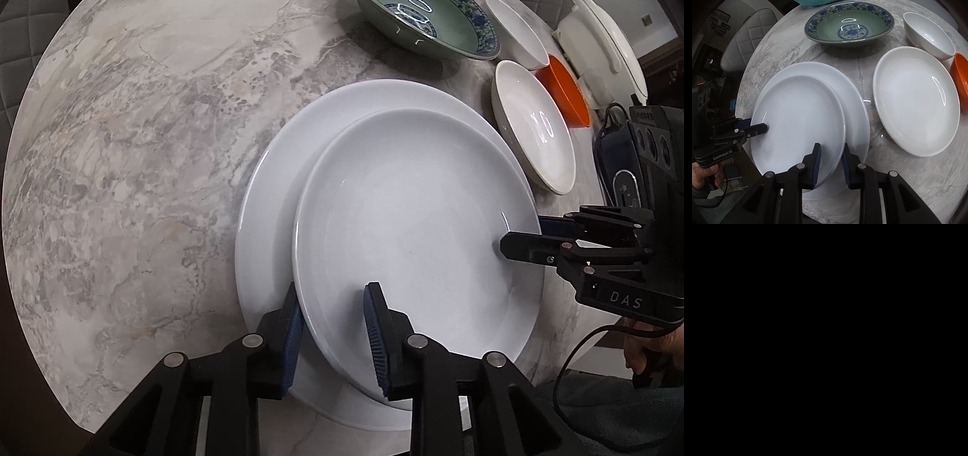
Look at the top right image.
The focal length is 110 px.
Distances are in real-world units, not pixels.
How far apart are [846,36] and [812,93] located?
0.127 m

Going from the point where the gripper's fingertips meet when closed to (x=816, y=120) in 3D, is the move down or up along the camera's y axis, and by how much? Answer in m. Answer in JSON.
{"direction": "up", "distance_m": 0.035}

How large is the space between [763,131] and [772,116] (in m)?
0.031

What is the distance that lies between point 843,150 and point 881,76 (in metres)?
0.100

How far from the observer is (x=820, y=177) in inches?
4.46

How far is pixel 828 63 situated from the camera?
0.161 metres

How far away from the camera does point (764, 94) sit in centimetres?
17.1

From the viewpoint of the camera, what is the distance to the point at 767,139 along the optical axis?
16.3 cm

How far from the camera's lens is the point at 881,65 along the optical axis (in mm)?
107

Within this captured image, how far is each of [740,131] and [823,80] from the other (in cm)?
14.5

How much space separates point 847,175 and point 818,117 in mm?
83

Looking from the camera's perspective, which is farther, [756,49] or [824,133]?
[756,49]

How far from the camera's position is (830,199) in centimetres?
13.8

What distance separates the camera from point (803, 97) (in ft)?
0.478

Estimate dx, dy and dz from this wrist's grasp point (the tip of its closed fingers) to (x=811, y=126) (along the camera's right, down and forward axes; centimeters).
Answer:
(-2.7, -2.6, 1.2)

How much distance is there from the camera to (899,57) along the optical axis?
0.108 m

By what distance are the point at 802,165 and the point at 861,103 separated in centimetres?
8.7

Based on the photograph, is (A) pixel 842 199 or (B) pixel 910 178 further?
(A) pixel 842 199

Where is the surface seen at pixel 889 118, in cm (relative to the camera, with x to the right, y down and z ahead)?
(7.4, 0.0, 11.8)

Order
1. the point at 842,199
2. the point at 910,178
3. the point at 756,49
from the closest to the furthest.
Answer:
the point at 910,178
the point at 842,199
the point at 756,49

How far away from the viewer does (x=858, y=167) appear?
2.98 inches

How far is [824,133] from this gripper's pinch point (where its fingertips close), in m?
0.020

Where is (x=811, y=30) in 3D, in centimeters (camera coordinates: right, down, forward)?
(-3.3, -15.1, 12.9)

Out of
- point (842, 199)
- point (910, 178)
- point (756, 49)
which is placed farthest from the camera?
point (756, 49)

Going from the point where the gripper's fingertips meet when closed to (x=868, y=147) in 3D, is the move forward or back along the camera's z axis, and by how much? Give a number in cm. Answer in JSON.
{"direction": "back", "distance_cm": 2.1}

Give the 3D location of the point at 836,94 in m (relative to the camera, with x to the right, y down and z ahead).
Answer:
(0.008, -0.030, 0.128)
